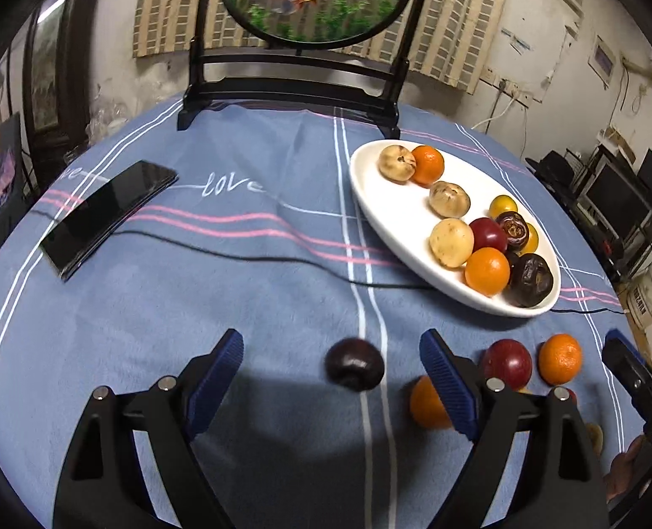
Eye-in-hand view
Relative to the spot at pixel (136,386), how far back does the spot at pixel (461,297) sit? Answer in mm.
49
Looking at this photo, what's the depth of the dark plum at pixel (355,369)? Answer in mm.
120
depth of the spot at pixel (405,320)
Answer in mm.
167
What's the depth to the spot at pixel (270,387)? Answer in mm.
123
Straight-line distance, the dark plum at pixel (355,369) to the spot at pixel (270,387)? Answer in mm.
46
